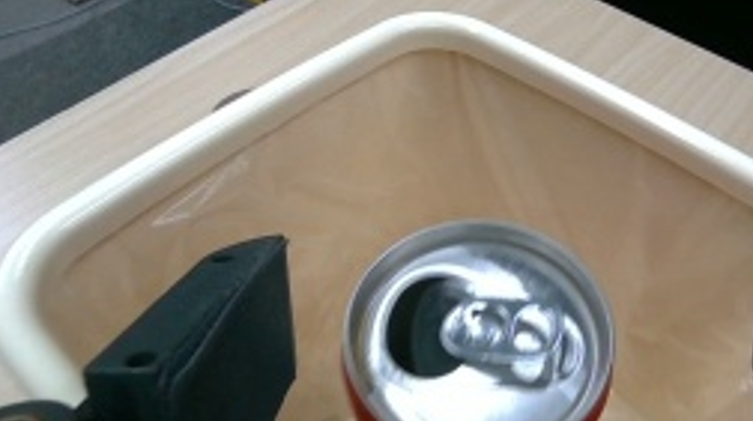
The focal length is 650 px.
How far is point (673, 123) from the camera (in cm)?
18.6
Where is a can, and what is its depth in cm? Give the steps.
Position in the image: (479, 329)
Opposite edges: (354, 404), (602, 404)
Size in pixels = 602 - 354 = 248 px
Physical size ≈ 4.7 cm
Distance = focal length × physical size / size in pixels = 650 × 4.7 / 248 = 12.3 cm
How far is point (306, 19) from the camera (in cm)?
45.0
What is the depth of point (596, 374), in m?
0.126
